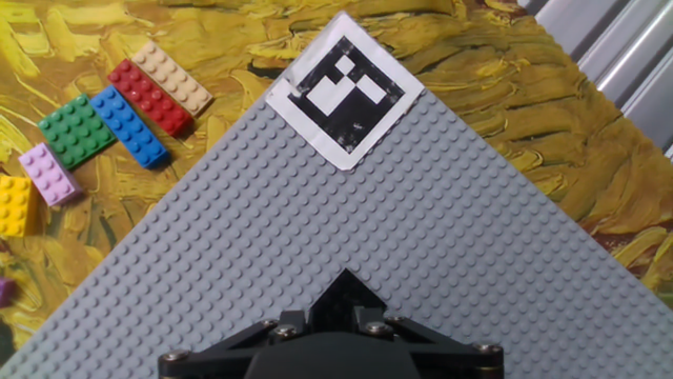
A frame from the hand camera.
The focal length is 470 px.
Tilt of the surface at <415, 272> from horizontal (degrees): 1°
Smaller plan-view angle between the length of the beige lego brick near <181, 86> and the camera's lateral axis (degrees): 42°
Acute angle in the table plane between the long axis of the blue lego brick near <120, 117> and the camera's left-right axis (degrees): 50°
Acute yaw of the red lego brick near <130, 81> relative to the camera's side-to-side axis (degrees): 43°
